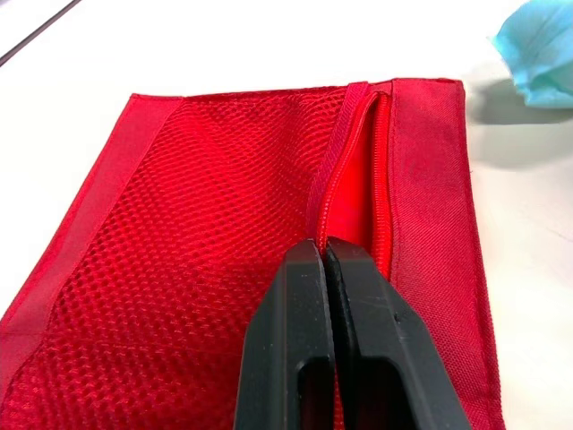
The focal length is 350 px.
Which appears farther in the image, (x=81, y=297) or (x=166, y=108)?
(x=166, y=108)

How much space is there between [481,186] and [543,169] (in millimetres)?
26

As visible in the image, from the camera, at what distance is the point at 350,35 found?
22.7 centimetres

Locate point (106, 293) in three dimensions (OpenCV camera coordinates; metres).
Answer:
(-0.067, 0.027, 0.127)

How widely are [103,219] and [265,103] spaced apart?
0.093 meters

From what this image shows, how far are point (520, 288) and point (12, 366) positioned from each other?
0.172 meters

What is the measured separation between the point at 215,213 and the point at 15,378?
87 mm

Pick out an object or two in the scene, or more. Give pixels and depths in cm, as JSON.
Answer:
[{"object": "zipper", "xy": [383, 180], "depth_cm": 12.5}]

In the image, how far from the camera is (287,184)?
0.136 metres

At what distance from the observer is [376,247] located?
111 mm

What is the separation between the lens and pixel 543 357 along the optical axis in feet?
0.324

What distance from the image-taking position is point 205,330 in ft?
0.367

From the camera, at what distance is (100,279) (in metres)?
0.130

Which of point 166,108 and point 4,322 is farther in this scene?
point 166,108

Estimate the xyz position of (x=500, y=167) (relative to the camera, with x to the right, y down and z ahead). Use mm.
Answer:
(85, -21, 141)

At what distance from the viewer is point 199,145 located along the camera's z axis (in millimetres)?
166

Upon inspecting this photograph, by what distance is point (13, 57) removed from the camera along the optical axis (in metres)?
0.346
